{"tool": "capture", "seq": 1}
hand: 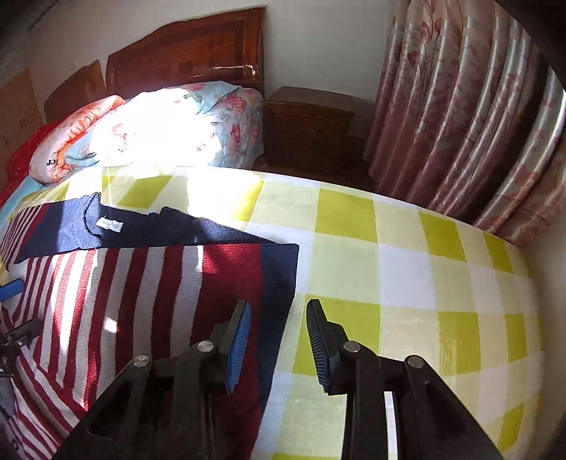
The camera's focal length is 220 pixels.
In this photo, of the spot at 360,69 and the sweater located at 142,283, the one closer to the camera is the sweater located at 142,283.
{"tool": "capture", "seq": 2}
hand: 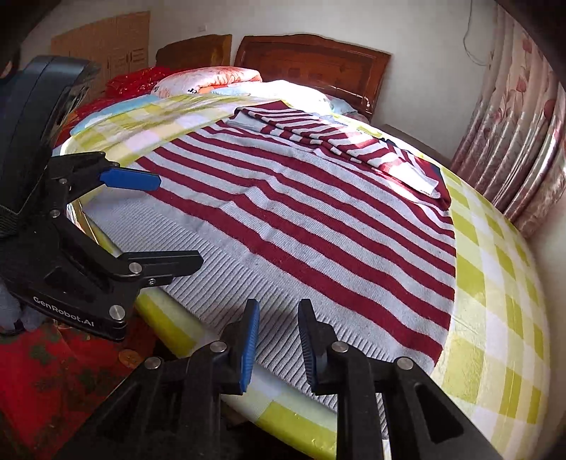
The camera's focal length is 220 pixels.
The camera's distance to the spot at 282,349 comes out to 12 cm.
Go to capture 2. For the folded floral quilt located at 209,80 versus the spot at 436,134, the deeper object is the spot at 436,134.
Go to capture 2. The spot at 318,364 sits 7 cm from the camera.
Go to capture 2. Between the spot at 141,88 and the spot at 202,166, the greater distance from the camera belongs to the spot at 141,88.
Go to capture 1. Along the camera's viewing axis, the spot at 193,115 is 80 cm out.
